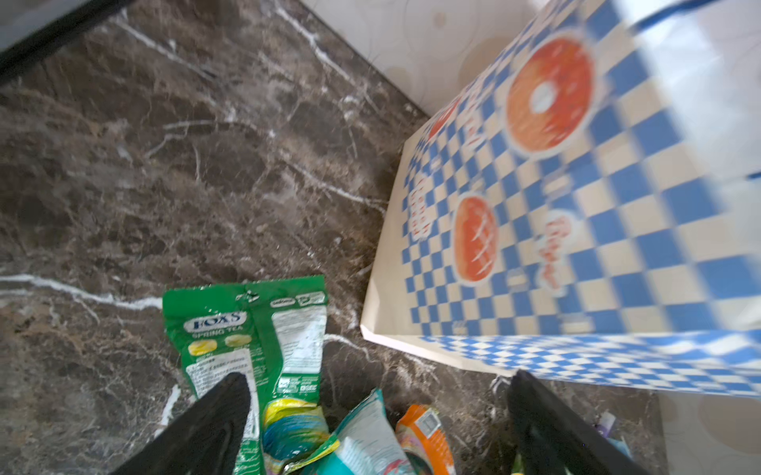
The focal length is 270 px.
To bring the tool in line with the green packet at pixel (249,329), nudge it left.
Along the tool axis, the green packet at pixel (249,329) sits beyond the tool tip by 9.6 cm.
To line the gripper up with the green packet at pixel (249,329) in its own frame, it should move 10.1 cm to the left and 6.9 cm down.
